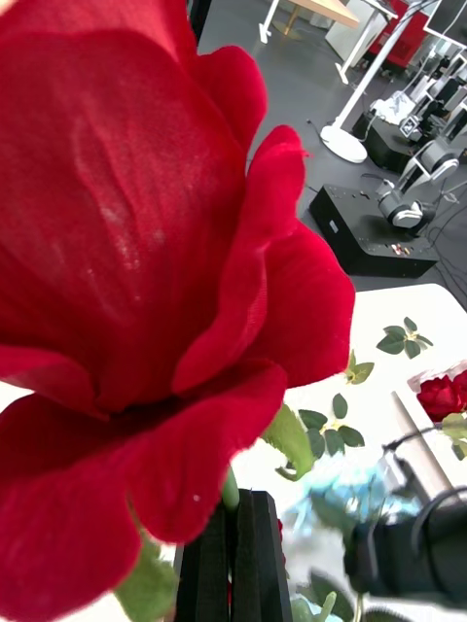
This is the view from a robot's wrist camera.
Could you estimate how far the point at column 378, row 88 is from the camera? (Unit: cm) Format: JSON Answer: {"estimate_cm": 489}
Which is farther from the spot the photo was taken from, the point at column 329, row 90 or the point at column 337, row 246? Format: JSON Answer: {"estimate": "point at column 329, row 90"}
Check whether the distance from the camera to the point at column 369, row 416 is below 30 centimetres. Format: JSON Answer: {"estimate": false}
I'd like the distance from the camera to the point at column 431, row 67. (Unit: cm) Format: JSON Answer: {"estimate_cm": 413}
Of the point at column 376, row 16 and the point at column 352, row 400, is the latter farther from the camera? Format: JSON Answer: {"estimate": false}
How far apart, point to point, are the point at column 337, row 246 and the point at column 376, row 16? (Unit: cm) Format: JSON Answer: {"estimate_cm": 379}
